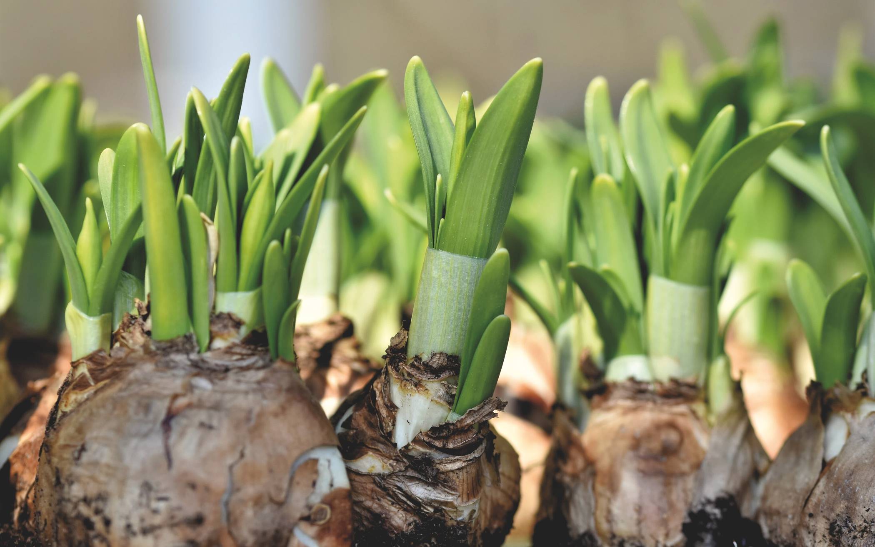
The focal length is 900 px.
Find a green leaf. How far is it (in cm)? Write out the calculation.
Location: (161, 241)
Endpoints: (147, 127), (173, 337)
Apparent size = sqrt((173 - 147)^2 + (337 - 127)^2) = 212 px
Real size: about 4.8 cm
Depth = focal length * real size / apparent size = 900 * 4.8 / 212 = 20.4 cm
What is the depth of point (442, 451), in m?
0.218
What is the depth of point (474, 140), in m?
0.210
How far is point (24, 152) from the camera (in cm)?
30.2
